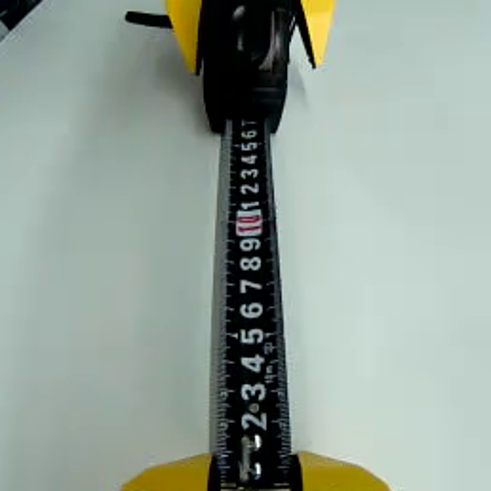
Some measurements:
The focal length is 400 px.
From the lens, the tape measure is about 0.11m away.
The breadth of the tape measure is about 0.02m.
